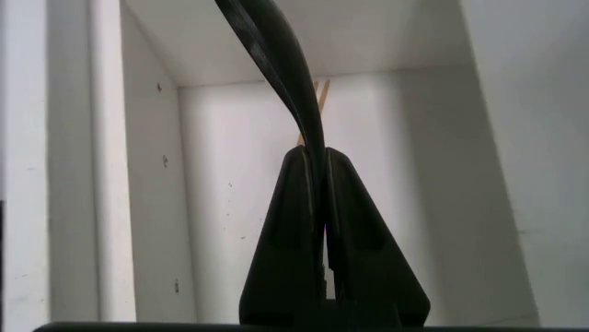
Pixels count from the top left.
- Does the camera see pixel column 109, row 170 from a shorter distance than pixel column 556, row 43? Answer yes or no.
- No.
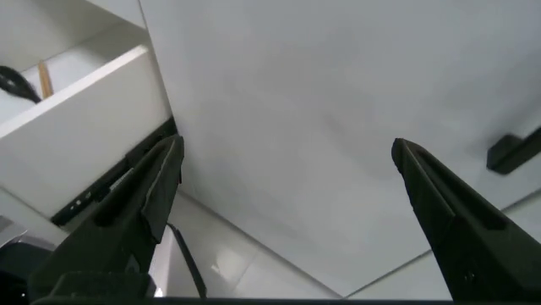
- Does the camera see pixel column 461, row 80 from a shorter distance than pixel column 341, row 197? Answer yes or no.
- Yes.
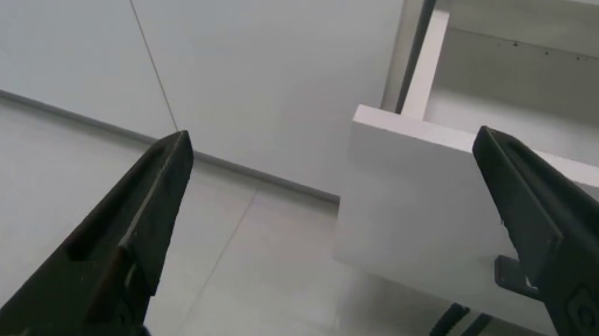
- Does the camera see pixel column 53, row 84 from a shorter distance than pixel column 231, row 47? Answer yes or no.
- No.
